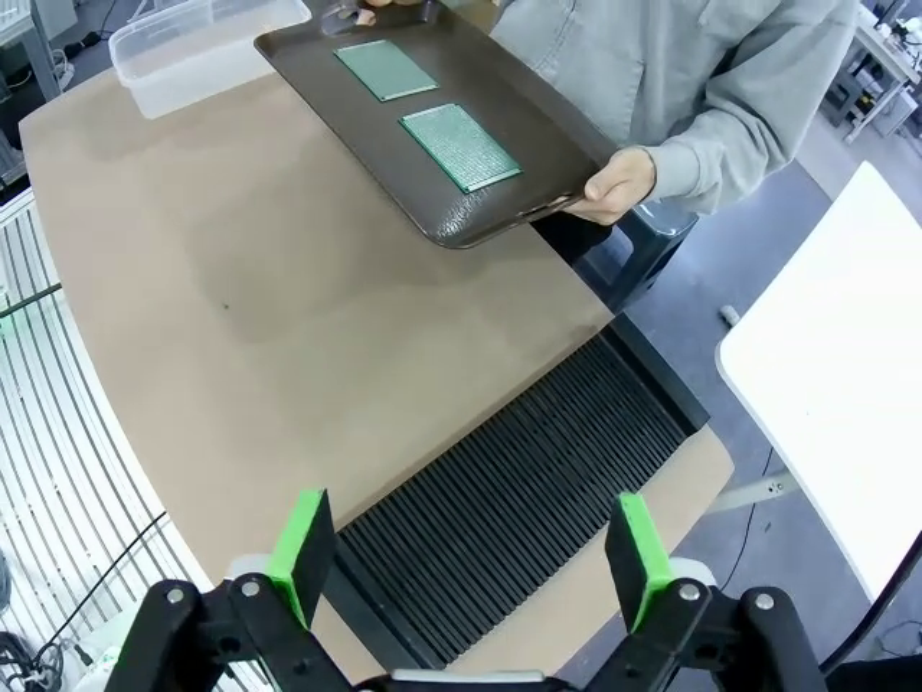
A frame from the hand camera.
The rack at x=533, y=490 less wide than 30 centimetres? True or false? true
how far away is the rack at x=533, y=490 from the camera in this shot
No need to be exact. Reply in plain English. The distance from the camera to the rack at x=533, y=490 is 0.55 metres.
